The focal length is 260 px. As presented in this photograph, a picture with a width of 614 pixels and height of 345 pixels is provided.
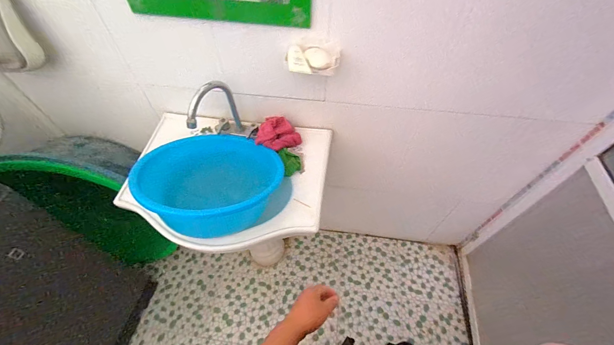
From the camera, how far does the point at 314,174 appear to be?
2.600 feet

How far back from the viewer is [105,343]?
1132 millimetres

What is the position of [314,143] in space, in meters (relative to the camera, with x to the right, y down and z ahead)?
(0.025, -0.093, 0.846)

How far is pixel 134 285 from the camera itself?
4.224 feet

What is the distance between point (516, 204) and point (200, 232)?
1129 mm

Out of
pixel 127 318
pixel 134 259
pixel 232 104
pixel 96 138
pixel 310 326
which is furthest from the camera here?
pixel 134 259

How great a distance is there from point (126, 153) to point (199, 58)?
638 mm

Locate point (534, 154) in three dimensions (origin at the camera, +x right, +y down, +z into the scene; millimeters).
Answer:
(842, -68, 976)

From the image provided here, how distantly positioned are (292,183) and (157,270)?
3.369 ft

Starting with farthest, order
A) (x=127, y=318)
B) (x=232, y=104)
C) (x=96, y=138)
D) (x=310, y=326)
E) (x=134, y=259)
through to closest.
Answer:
(x=134, y=259), (x=127, y=318), (x=96, y=138), (x=232, y=104), (x=310, y=326)

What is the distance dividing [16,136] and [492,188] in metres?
1.980

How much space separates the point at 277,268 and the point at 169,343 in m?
0.560

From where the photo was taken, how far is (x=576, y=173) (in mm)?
788

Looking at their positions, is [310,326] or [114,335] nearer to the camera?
[310,326]

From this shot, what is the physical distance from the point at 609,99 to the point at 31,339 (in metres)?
2.004

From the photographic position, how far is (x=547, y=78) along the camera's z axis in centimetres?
84.6

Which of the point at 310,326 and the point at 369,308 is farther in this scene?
the point at 369,308

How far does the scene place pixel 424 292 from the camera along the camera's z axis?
4.254ft

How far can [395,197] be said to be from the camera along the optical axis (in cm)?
152.7

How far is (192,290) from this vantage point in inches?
50.95

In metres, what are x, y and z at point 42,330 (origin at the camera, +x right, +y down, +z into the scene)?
(-1.009, 0.605, 1.008)

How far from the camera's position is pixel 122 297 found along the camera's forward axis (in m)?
1.239

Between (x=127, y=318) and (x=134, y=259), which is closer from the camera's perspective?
(x=127, y=318)
